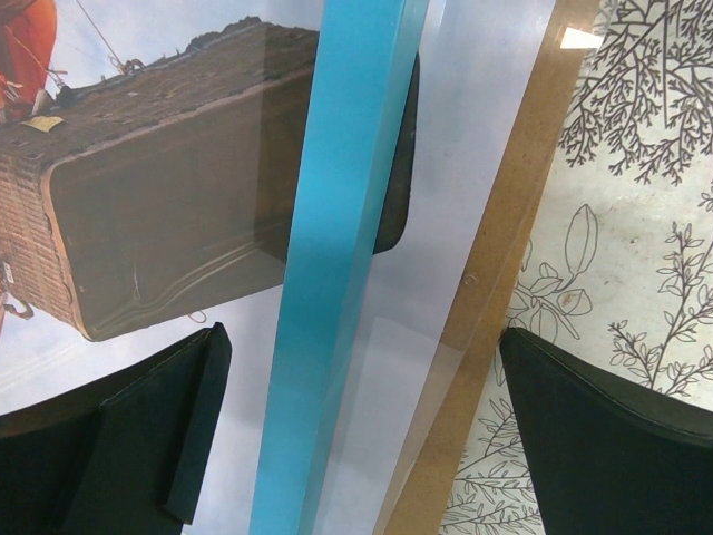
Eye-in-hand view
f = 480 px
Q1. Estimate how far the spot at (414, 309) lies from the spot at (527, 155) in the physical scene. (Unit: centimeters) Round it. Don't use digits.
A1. Six centimetres

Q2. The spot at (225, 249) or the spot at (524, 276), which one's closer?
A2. The spot at (524, 276)

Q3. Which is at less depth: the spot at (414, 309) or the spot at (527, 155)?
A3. The spot at (527, 155)

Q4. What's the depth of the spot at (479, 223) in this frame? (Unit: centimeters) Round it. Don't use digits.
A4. Fourteen centimetres

